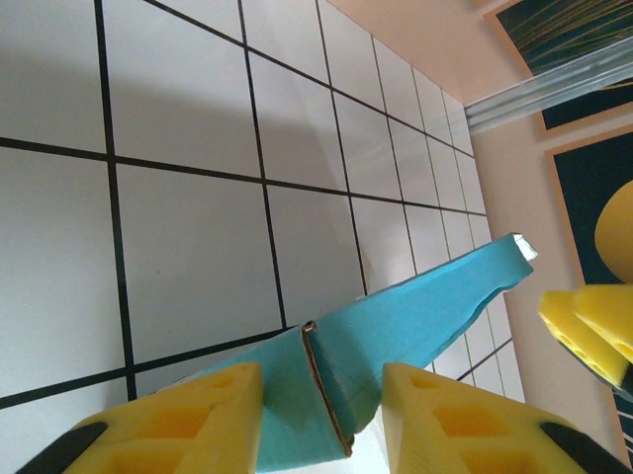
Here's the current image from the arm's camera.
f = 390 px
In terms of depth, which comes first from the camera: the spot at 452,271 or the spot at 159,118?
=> the spot at 452,271
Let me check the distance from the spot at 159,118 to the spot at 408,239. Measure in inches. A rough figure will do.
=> 11 inches
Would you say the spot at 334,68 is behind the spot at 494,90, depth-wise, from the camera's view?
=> no
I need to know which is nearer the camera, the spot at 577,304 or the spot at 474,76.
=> the spot at 577,304
